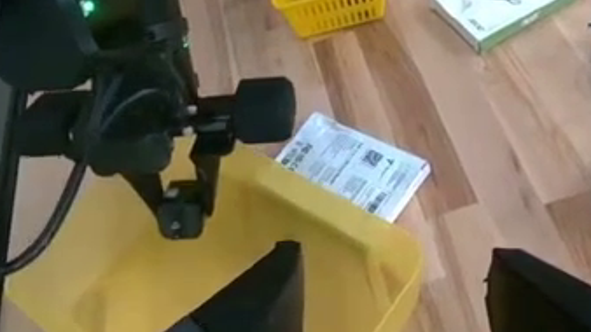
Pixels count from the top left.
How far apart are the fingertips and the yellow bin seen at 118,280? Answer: 42.0 cm
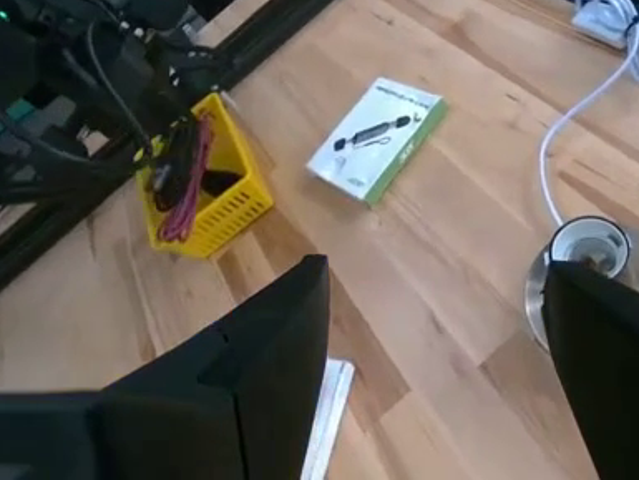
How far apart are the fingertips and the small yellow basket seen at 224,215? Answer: 42.1 cm
